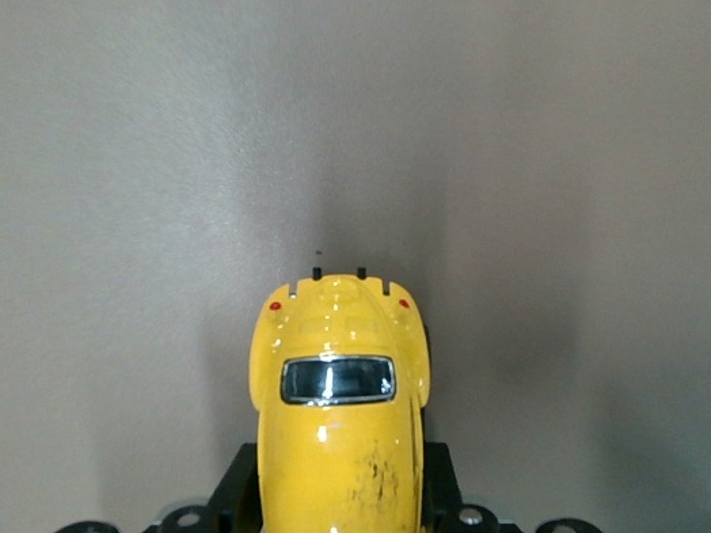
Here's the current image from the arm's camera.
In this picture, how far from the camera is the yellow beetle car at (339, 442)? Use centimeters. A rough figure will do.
12
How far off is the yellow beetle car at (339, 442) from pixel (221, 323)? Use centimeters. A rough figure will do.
9
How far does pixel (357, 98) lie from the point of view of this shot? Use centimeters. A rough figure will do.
20
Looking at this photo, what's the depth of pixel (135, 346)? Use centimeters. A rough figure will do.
20
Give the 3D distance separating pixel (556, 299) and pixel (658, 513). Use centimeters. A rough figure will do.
11
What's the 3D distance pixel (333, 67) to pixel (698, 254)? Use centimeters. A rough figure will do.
17
